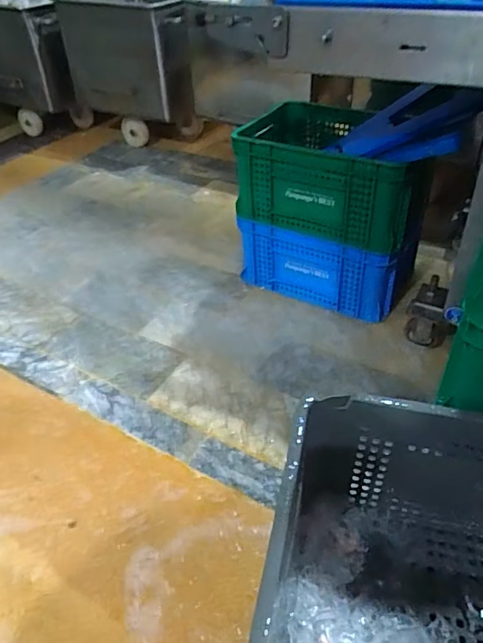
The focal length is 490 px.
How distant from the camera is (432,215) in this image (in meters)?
2.022

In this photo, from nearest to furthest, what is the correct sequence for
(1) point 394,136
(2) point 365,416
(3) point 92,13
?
(2) point 365,416 → (1) point 394,136 → (3) point 92,13

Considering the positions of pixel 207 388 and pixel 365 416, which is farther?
pixel 207 388

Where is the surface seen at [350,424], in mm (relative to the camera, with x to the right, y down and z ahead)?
(147, 139, 664)

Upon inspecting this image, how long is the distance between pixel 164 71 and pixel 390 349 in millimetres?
1891

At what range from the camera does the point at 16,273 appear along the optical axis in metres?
1.835

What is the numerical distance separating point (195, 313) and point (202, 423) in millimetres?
440

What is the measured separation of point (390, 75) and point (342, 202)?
37.6cm

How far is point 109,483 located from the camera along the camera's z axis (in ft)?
3.689

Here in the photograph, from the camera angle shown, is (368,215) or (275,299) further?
(275,299)

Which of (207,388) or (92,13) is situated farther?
(92,13)

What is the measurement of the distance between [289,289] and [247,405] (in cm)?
49.3

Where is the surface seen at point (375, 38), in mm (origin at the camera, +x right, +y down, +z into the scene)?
(261, -554, 967)

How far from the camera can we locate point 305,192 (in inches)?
54.71

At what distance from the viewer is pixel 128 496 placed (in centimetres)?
110.2

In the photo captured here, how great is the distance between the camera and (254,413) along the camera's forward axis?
1.264 metres

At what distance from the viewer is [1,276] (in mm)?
1828

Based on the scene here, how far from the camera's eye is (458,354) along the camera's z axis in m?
0.803

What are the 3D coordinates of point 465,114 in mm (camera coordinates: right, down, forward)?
(551, -509, 1215)

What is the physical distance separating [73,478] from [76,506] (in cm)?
6.8

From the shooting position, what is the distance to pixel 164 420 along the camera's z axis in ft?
4.149

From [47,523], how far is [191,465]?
13.00 inches

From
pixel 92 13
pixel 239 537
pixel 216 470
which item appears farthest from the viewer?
pixel 92 13
